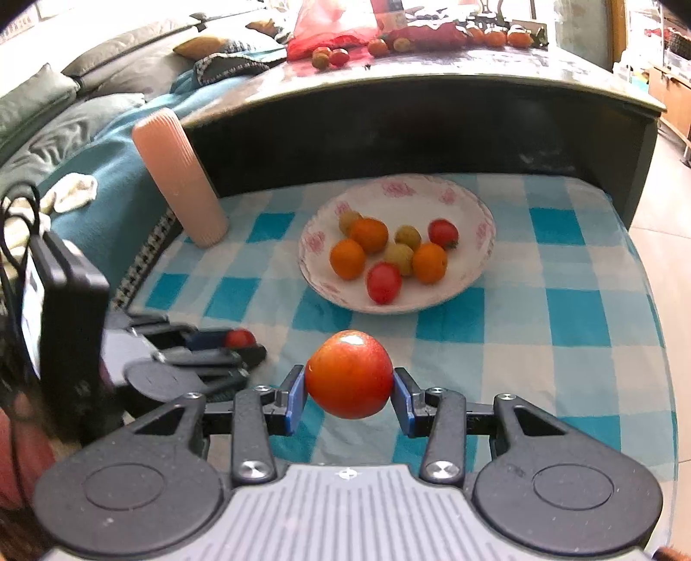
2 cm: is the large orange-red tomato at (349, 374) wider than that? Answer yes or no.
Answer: Yes.
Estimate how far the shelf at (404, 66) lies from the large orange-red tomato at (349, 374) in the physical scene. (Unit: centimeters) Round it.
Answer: 35
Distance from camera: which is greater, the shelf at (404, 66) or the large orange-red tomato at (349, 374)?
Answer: shelf
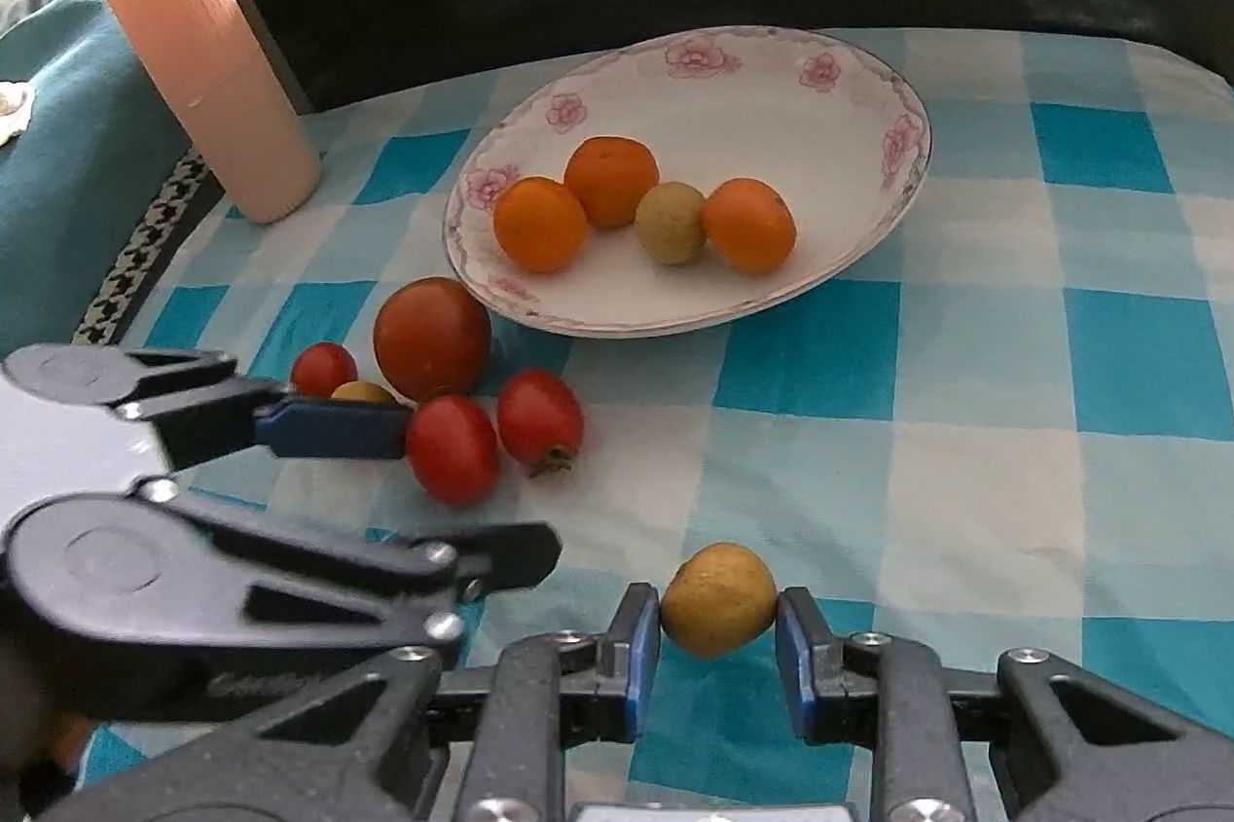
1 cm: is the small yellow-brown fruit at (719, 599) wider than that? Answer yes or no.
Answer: Yes.
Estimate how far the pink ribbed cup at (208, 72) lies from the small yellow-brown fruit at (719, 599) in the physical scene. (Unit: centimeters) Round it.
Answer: 35
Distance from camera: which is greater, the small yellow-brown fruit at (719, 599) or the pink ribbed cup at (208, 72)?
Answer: pink ribbed cup
